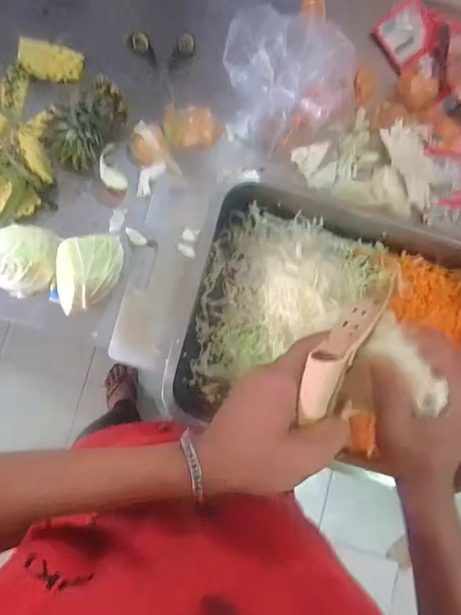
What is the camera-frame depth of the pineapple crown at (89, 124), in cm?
58.8
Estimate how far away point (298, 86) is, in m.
0.514
